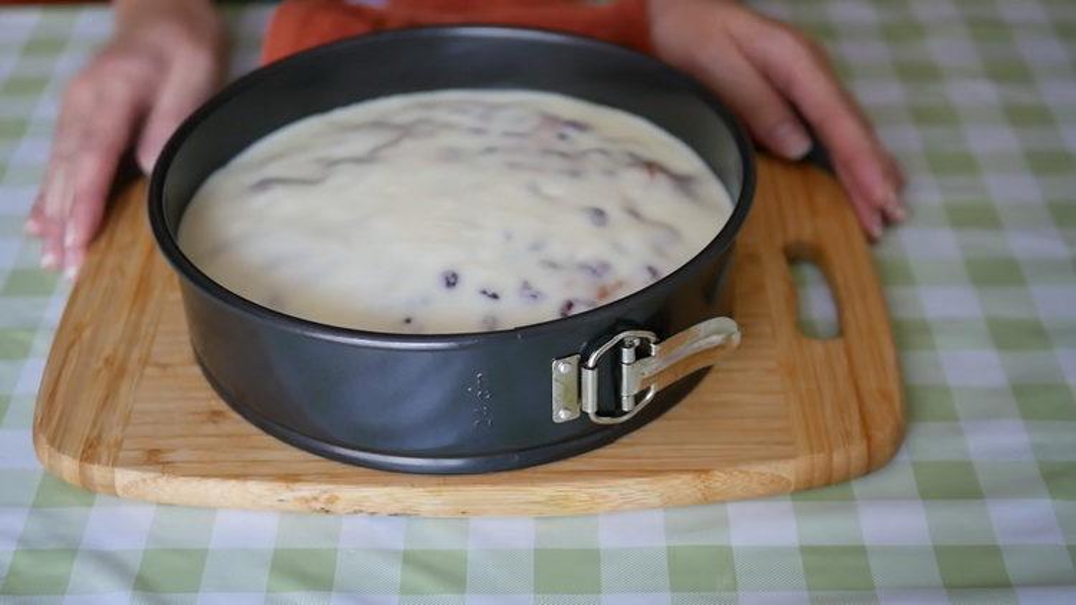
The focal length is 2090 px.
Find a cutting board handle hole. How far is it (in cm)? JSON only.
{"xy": [812, 294], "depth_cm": 91.2}
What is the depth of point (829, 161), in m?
0.958
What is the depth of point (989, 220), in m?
0.958
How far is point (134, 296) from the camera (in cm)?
89.4
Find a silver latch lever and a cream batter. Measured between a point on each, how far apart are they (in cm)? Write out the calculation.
Silver latch lever: at (639, 367), depth ≈ 78.3 cm
Cream batter: at (455, 211), depth ≈ 87.3 cm
Offset in the image plane ≈ 9.6 cm
Depth offset = 87.3 − 78.3 = 9.0 cm
Distance = √(offset in the image plane² + depth offset²) = √(9.6² + 9.0²) = 13.2 cm
